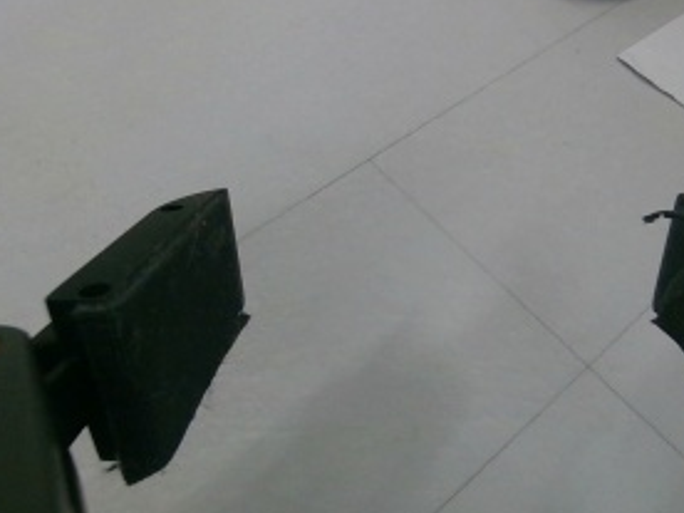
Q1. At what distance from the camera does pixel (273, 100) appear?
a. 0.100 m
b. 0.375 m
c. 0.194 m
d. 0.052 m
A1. c.

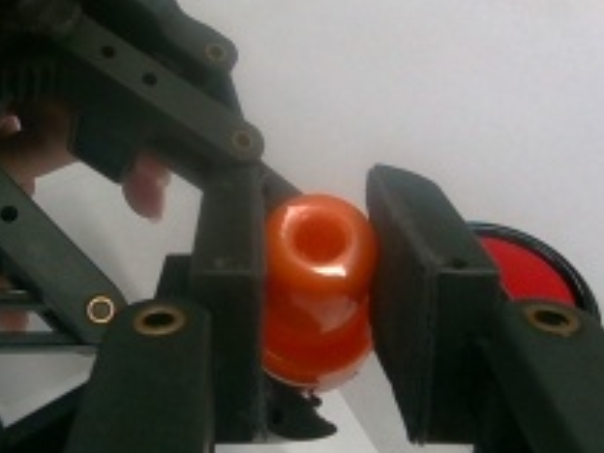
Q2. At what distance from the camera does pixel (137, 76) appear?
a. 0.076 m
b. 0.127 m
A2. b.

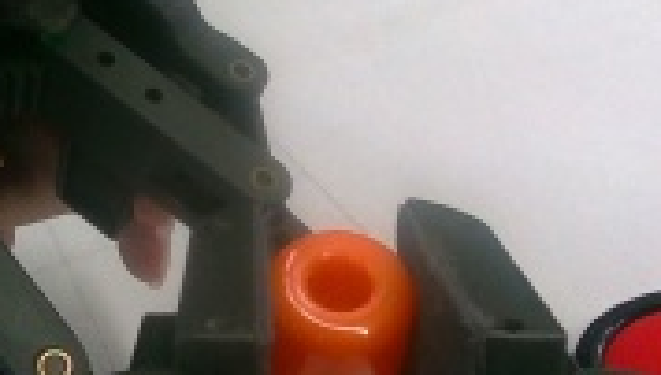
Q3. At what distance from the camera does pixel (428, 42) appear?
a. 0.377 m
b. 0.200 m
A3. a.

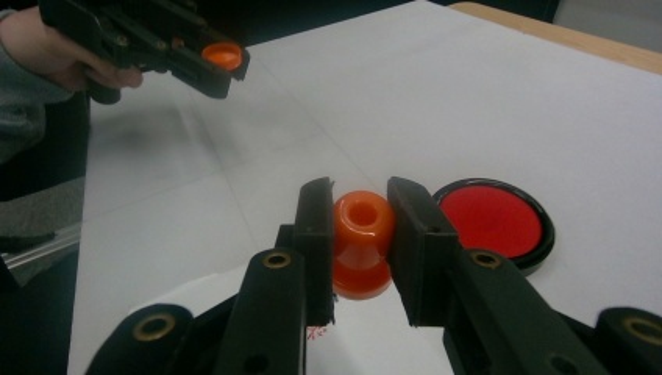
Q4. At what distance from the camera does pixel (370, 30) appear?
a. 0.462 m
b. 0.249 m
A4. a.

